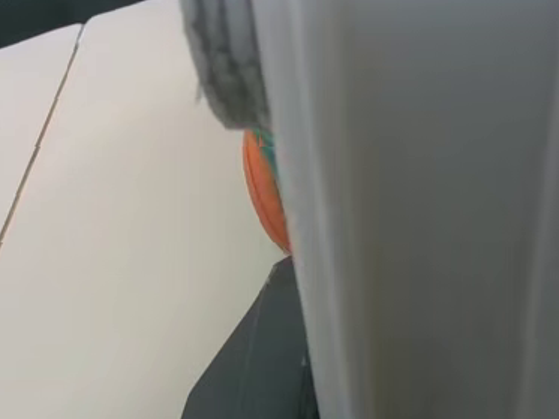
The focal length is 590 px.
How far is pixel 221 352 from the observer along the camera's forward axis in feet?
0.225

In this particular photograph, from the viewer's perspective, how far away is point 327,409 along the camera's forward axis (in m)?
0.059

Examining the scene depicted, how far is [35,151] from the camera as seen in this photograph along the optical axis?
1.645 feet

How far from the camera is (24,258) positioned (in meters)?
0.408
